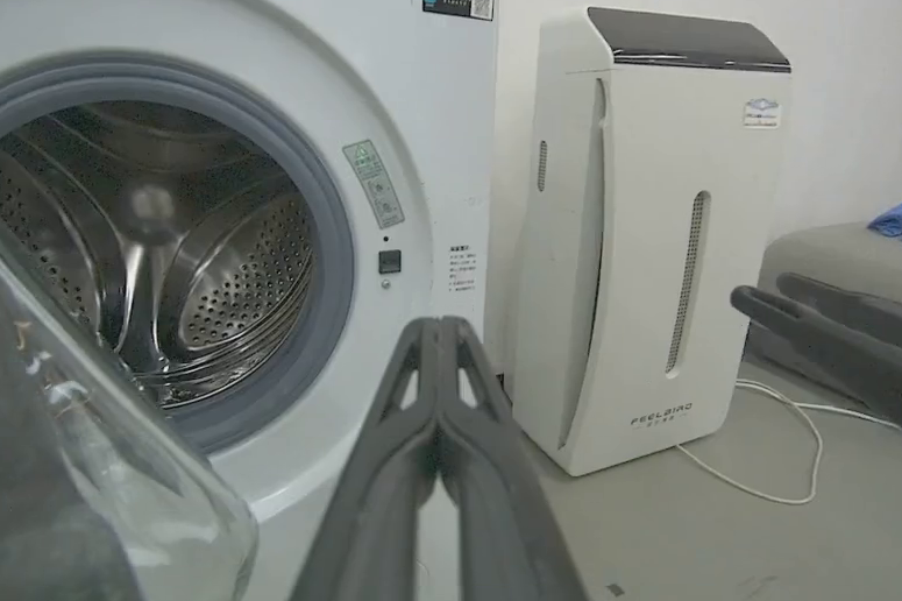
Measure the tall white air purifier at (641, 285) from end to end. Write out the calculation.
Real size ≈ 74.5 cm
Edges: (622, 462), (671, 14)
Size in the image = sqrt((671 - 622)^2 + (462 - 14)^2) = 451 px
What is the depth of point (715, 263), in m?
0.93
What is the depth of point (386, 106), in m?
0.47
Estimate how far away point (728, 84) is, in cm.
83.1
